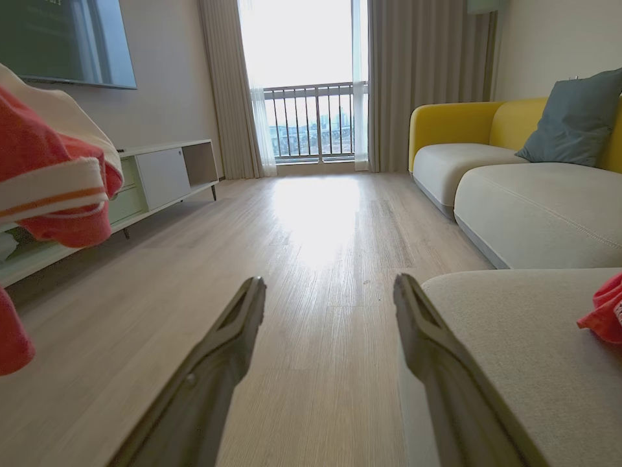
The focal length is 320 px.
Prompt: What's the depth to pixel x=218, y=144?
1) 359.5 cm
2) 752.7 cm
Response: 1

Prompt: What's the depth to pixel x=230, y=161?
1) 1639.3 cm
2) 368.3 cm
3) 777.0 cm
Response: 2

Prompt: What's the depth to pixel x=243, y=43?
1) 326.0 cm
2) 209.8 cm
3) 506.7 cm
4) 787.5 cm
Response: 1

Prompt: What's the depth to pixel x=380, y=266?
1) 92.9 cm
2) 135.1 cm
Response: 2

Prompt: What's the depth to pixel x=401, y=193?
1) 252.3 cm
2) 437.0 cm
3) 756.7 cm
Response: 1

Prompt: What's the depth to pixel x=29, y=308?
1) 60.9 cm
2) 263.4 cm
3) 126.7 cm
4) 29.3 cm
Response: 3

